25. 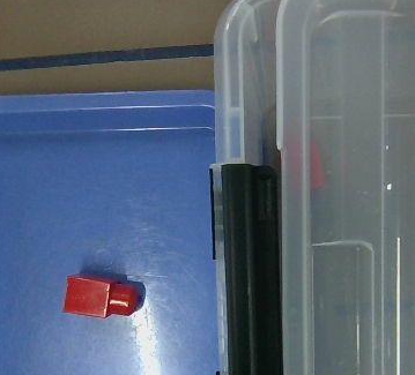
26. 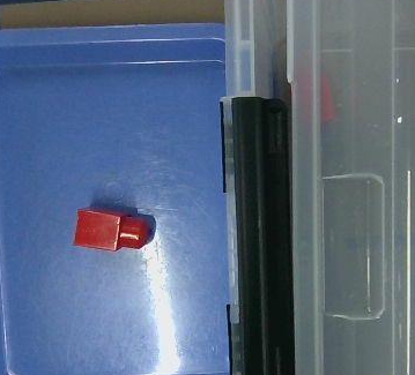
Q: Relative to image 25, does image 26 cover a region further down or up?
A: Down
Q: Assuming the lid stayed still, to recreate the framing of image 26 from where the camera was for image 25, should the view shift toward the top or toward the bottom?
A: Toward the bottom
